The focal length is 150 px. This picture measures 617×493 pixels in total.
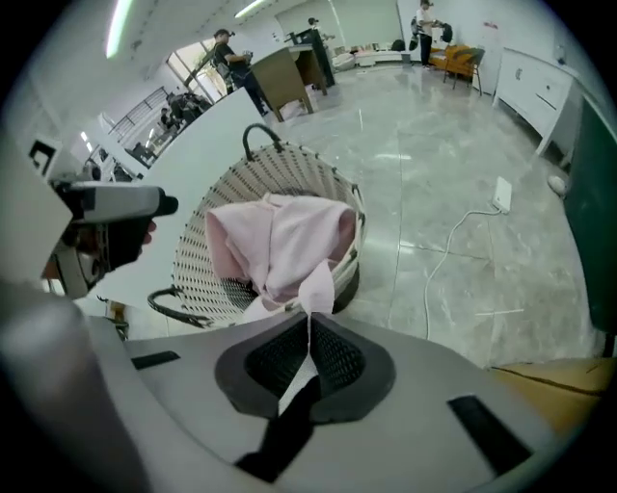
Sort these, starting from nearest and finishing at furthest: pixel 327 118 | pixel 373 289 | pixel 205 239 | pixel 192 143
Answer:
pixel 205 239
pixel 373 289
pixel 192 143
pixel 327 118

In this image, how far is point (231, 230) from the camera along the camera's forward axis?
0.640 feet

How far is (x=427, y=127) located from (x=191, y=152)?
4.760ft

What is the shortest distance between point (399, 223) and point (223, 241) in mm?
588

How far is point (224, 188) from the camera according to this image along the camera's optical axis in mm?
370

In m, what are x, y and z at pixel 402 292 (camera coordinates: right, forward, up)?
(0.309, 0.430, -0.171)

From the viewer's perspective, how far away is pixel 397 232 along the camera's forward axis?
51.6 cm

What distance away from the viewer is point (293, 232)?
19.5cm

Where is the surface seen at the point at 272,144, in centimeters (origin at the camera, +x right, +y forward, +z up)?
(-8.1, 27.6, 20.7)

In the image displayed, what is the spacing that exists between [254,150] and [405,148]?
2.736 feet

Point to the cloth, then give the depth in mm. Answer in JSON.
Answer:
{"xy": [279, 241], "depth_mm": 217}

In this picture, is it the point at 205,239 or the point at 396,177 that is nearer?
the point at 205,239

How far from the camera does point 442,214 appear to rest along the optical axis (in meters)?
0.47

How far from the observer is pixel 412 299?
1.338 ft

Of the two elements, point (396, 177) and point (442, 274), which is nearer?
point (442, 274)

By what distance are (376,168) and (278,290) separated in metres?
0.75

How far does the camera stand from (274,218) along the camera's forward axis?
231 millimetres

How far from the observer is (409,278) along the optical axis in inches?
17.26
